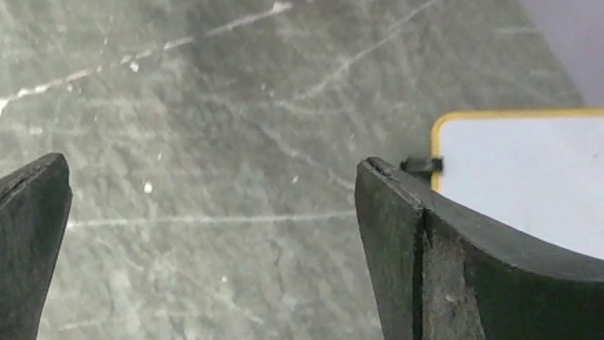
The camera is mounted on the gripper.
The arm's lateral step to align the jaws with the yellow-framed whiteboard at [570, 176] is 28 cm to the right.
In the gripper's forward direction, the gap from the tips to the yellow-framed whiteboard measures 15 cm.
